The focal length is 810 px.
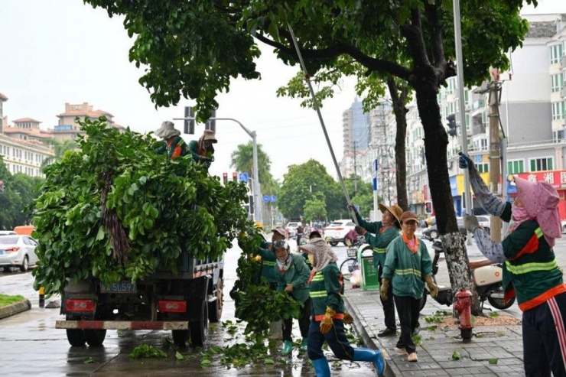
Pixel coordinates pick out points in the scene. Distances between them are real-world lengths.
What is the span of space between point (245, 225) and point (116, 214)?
2.39m

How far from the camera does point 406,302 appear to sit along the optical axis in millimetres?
9414

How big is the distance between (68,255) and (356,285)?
11281 millimetres

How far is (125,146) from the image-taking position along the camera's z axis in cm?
1112

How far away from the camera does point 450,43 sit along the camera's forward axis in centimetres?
1288

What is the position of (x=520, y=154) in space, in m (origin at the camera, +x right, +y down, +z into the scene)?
(20.13, -2.85, 68.50)

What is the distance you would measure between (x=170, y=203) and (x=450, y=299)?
16.6 feet

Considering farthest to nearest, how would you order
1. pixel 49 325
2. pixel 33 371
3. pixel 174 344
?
pixel 49 325 > pixel 174 344 > pixel 33 371

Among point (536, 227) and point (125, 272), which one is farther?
point (125, 272)

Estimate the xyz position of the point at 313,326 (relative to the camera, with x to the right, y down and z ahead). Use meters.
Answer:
(0.29, 1.34, 7.84)

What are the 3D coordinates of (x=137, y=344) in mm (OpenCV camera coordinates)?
(-2168, 2322, 12023)

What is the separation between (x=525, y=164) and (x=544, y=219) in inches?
2568

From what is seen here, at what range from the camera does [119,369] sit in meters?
9.64

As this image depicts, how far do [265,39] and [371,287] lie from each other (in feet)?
29.6

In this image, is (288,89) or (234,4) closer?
(234,4)

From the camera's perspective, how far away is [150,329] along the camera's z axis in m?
10.5

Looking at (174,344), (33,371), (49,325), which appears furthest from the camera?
(49,325)

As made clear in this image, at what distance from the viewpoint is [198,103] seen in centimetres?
1407

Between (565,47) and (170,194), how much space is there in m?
60.6

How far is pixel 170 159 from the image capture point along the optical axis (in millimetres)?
10719

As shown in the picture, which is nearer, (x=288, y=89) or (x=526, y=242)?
(x=526, y=242)

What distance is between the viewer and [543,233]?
556 cm

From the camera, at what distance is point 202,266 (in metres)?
10.9
